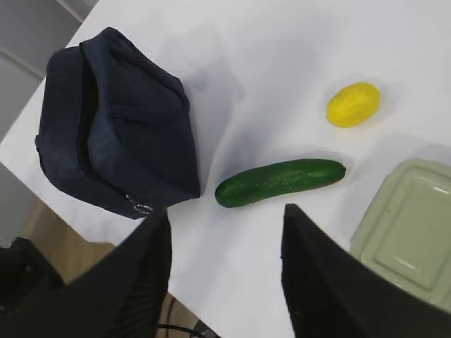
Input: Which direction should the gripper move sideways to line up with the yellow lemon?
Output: Right.
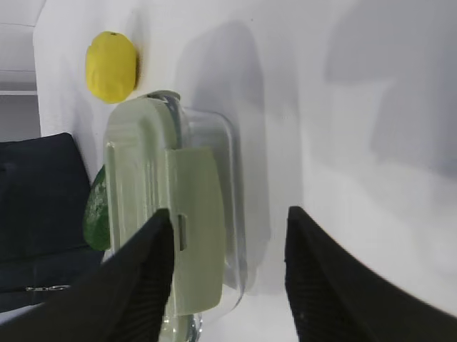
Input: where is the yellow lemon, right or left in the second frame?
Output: Left.
